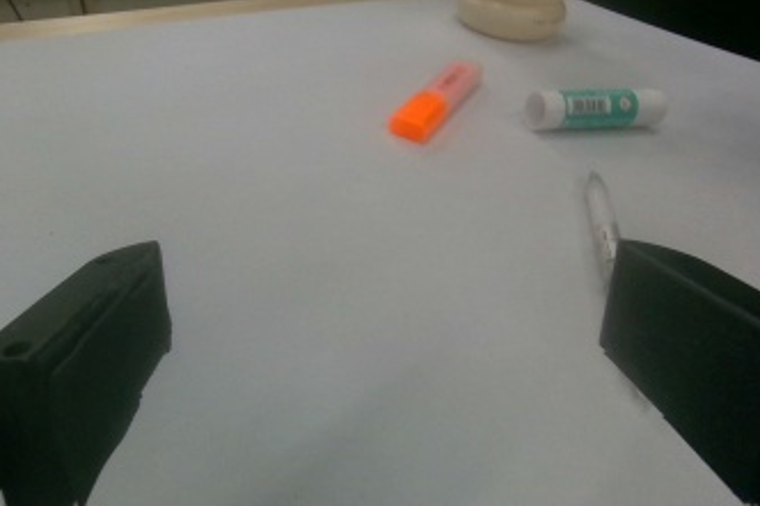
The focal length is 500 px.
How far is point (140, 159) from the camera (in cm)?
25.9
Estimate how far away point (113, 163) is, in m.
0.254
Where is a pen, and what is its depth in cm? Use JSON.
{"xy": [605, 225], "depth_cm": 24.5}
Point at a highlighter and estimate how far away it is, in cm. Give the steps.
Pixel: (431, 104)
Edges: (423, 87), (449, 113)
Size in pixels = √((449 − 423)² + (113 − 87)²) = 37 px
True size ≈ 2.4 cm
Distance = focal length × true size ÷ size in pixels = 500 × 2.4 ÷ 37 = 32.4 cm
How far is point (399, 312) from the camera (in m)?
0.199
